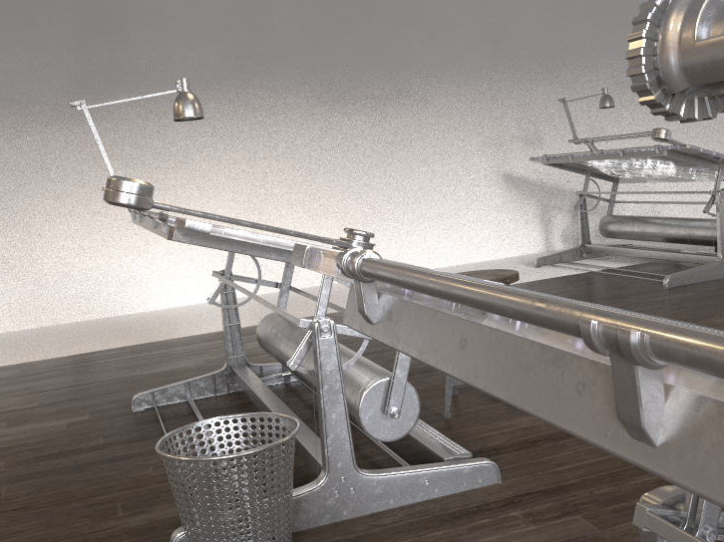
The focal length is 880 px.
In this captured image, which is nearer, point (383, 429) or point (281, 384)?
point (383, 429)

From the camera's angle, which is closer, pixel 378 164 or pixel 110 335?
pixel 110 335

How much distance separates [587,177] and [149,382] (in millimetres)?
4257

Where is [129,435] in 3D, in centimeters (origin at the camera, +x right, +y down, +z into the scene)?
(-95, 67, 364)

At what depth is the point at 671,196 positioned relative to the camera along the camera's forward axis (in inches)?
344

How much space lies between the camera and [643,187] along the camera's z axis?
8628 mm

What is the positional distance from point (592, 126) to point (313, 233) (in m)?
2.94

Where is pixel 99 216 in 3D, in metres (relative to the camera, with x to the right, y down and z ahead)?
(-2.09, -0.43, 7.09)

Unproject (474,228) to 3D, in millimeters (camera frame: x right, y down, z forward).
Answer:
(1035, -391, 8105)

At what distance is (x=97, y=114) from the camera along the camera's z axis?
703cm

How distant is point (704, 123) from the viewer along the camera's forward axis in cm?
879

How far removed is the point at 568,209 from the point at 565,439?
18.6 feet

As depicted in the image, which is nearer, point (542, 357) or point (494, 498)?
point (542, 357)

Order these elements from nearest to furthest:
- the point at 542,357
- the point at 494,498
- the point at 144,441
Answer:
the point at 542,357, the point at 494,498, the point at 144,441

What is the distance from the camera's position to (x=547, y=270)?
23.3 ft

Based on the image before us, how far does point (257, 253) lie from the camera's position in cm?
246

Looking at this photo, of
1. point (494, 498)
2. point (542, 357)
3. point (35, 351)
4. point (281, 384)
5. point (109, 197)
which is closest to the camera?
point (542, 357)

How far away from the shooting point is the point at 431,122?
7.89 metres

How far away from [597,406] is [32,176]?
7.07m

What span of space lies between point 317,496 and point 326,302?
0.55 m

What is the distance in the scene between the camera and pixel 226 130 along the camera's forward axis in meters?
7.34

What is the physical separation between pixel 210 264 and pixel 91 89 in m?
1.68

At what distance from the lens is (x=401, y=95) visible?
7.78m
